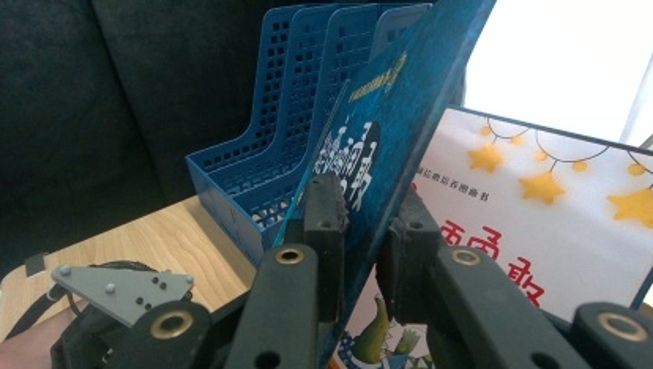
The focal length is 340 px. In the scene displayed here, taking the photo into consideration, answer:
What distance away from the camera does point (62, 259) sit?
0.480 meters

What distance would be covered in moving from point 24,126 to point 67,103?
12.0 centimetres

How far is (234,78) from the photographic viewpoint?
127.4 centimetres

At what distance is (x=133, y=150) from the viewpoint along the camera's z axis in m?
1.148

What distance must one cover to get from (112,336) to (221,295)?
0.174 m

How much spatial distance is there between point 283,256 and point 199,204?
0.540 metres

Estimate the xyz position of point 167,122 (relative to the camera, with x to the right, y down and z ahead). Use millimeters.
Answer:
(-552, -217, 1190)

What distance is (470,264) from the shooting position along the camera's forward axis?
0.231 ft

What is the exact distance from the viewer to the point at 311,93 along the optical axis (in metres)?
0.534

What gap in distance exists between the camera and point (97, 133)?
3.474 ft

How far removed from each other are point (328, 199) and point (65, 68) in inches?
46.55

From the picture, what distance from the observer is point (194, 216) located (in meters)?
0.545

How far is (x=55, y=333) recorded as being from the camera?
25.8cm

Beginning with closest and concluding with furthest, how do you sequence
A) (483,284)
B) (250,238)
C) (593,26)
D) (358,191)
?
(483,284) → (358,191) → (250,238) → (593,26)

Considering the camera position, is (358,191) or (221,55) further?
(221,55)

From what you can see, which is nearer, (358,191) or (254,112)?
(358,191)

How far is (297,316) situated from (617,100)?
1964mm

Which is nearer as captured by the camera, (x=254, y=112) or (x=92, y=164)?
(x=254, y=112)

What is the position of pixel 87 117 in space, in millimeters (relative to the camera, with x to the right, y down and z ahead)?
(-722, -203, 1029)

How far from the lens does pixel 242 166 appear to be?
1.640ft

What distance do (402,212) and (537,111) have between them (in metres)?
1.955

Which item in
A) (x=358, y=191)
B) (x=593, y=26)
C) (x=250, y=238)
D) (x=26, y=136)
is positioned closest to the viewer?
(x=358, y=191)

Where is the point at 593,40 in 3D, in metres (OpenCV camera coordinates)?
(1.158, -0.626, 1.466)
